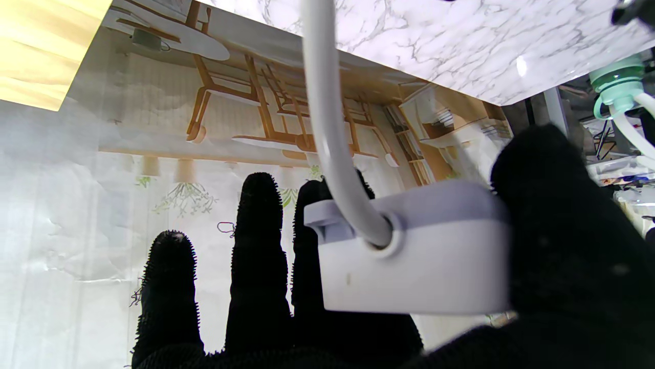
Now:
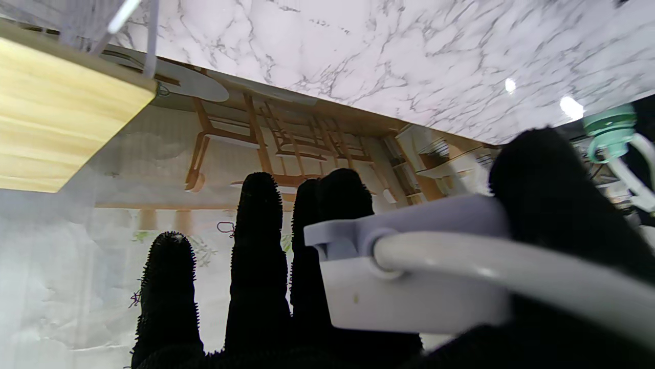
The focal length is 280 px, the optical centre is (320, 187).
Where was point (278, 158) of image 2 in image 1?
[279, 116]
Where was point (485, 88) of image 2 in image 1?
[488, 32]
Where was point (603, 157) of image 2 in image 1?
[608, 112]
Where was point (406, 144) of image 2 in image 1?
[410, 113]
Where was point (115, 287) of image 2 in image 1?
[119, 226]
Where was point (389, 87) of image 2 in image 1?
[389, 30]
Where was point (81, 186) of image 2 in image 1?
[84, 131]
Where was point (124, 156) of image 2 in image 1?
[126, 105]
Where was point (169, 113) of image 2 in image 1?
[170, 67]
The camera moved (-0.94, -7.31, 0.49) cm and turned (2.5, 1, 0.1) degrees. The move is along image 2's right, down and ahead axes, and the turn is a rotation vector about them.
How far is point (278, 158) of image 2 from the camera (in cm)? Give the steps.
Match in image 1: (279, 116)
Lens distortion: small
Corrected for the turn = (279, 116) rotated by (-2.5, -1, -0.1) degrees = (274, 129)
Parallax in y = 129 - 158 = -29 px
Pixels from centre = 129 - 187 = -58 px
Depth = (focal length * move down - pixels from centre * move ahead) / parallax = (280 * (-7.31) - (-58) * 0.49) / (-29) = (-2046.8 - (-28.42)) / (-29) = -2018.38 / (-29) = 69.6 cm
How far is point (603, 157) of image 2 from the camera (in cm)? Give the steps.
Match in image 1: (608, 112)
Lens distortion: small
Corrected for the turn = (608, 112) rotated by (-2.5, -1, -0.1) degrees = (595, 126)
Parallax in y = 126 - 157 = -31 px
Pixels from centre = 126 - 187 = -61 px
Depth = (focal length * move down - pixels from centre * move ahead) / parallax = (280 * (-7.31) - (-61) * 0.49) / (-31) = (-2046.8 - (-29.89)) / (-31) = -2016.91 / (-31) = 65.1 cm
